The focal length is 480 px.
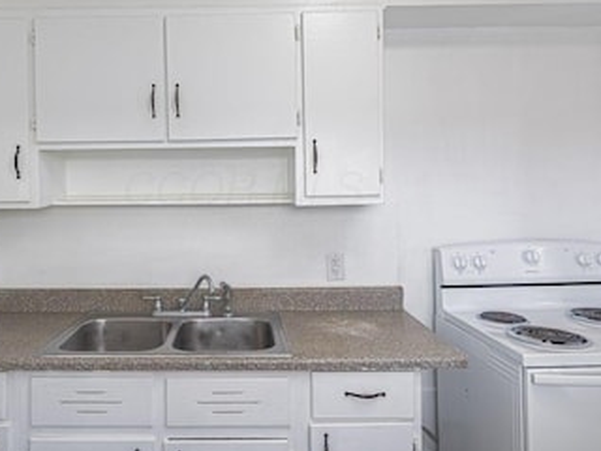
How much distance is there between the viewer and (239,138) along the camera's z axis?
1824 mm

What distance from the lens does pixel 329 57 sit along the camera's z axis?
184 cm

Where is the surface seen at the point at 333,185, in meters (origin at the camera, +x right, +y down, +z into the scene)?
(0.11, -0.16, 1.89)

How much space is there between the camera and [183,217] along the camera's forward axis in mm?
2128

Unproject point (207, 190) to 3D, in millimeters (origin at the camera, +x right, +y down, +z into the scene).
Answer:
(-426, -160, 2113)

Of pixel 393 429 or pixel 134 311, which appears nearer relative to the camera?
pixel 393 429

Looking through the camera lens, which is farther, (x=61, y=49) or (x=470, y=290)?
(x=470, y=290)

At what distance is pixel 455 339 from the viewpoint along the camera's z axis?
2.13 metres

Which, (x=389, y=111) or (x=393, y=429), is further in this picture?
(x=389, y=111)

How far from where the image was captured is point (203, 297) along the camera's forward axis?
214 cm

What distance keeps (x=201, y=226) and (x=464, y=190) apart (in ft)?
4.00

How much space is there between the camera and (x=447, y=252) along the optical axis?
2.23 m

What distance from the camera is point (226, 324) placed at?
204 cm

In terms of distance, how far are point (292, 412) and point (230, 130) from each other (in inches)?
39.8

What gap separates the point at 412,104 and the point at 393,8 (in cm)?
48

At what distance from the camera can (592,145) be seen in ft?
7.76

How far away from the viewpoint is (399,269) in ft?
7.44

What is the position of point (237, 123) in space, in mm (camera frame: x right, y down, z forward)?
(-252, -399, 1819)

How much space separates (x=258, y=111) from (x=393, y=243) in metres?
0.87

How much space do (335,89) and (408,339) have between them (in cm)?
96

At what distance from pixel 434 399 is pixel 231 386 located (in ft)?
3.87
